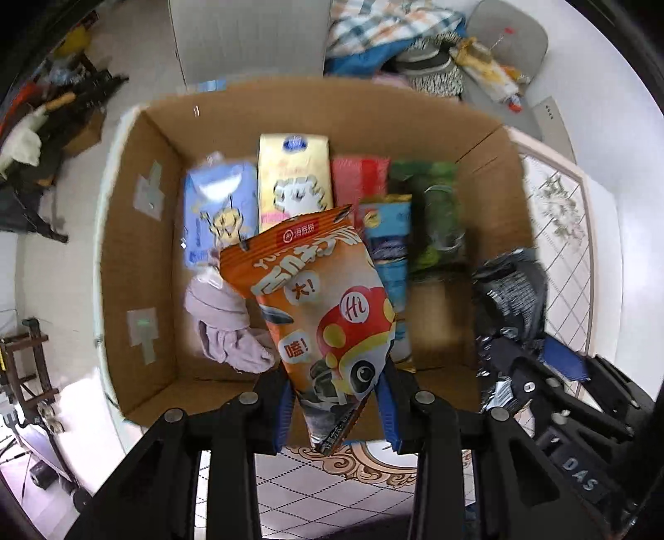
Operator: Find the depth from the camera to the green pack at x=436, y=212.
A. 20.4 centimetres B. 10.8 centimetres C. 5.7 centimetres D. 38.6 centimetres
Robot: A
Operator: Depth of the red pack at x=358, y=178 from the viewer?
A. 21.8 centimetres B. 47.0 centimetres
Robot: A
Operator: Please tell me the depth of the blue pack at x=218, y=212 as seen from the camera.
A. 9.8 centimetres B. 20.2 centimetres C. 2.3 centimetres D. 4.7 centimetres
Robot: B
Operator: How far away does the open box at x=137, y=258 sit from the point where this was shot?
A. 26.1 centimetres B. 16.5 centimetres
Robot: B
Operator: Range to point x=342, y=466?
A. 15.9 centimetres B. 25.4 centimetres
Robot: B
